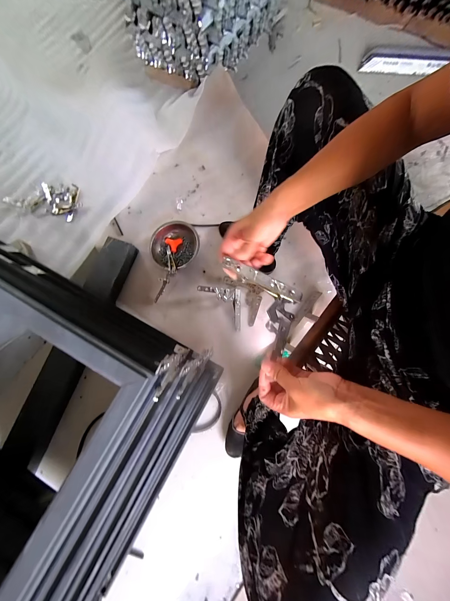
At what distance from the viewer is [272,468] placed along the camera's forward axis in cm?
37.9

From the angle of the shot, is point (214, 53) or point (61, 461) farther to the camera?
point (214, 53)

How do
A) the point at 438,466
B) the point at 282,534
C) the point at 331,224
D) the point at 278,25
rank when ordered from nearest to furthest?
the point at 438,466, the point at 282,534, the point at 331,224, the point at 278,25

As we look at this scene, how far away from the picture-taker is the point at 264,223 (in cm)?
34.9

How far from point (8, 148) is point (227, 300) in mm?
1229

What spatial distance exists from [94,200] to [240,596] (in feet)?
4.577

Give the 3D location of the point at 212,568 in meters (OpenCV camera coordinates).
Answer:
(-0.036, 0.772, 0.651)

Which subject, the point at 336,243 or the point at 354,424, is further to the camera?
the point at 336,243

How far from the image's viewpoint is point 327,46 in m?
1.045

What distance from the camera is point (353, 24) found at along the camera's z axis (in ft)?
3.394

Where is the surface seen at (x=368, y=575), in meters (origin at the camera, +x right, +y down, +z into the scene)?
(0.159, 0.304, 0.249)

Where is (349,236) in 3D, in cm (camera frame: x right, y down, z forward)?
(22.7, -11.6, 41.3)

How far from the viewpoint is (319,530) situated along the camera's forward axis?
26.9cm

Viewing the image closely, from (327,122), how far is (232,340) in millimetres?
589

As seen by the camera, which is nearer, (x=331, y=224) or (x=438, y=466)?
(x=438, y=466)

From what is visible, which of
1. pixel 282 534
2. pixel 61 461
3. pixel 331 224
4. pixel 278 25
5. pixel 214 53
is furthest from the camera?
pixel 278 25

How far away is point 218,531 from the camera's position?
67.0 centimetres

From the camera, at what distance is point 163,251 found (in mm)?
846

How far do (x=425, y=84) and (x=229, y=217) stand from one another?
63.9 cm

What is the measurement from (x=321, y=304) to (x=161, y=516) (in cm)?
80.9

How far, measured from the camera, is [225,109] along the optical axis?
88.4 centimetres

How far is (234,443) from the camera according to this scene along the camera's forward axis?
2.161ft

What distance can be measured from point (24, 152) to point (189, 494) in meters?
1.435
